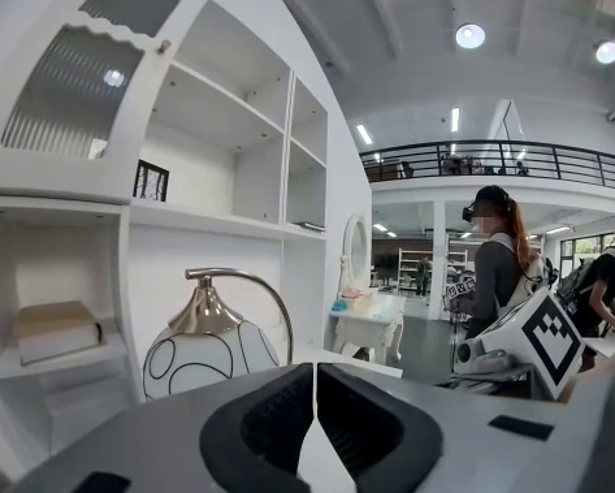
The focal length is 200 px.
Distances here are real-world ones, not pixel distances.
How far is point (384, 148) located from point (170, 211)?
5.766m

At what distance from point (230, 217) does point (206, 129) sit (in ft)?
1.187

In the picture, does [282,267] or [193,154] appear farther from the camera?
[282,267]

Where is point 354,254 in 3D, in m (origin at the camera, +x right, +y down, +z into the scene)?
(0.500, 0.080, 2.061)

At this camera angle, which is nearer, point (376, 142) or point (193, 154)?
point (193, 154)

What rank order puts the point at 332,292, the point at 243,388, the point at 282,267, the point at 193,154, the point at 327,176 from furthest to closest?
the point at 332,292 → the point at 282,267 → the point at 327,176 → the point at 193,154 → the point at 243,388

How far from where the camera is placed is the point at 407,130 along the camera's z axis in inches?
186.27

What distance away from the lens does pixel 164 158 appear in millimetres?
513

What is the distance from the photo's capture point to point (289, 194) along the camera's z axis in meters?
0.968

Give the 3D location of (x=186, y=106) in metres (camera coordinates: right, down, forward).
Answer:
(-0.329, -0.391, 0.438)

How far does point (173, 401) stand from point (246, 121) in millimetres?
670

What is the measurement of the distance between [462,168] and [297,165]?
508.8 cm

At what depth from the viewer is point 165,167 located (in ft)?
1.703

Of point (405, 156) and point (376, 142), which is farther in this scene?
point (376, 142)

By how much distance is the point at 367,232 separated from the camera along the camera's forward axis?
2.207 metres

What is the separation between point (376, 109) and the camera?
461.7 centimetres

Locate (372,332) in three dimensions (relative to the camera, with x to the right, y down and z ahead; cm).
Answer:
(47.0, 61.5, 128.7)

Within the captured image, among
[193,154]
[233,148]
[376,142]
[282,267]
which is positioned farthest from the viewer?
[376,142]

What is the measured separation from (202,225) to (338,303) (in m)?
1.253

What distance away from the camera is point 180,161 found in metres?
0.559

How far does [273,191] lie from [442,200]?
4.315 metres

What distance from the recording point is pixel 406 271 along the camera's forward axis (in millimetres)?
4807

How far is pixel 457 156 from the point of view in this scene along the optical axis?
398.3 cm
